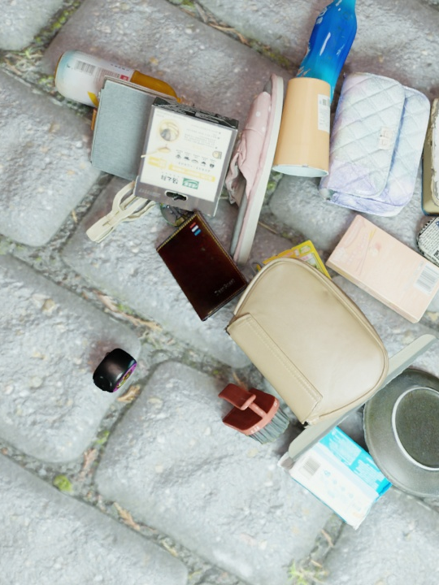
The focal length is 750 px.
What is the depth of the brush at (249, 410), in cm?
94.7
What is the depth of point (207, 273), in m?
1.002
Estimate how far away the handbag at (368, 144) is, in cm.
107.9
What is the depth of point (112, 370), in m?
0.956
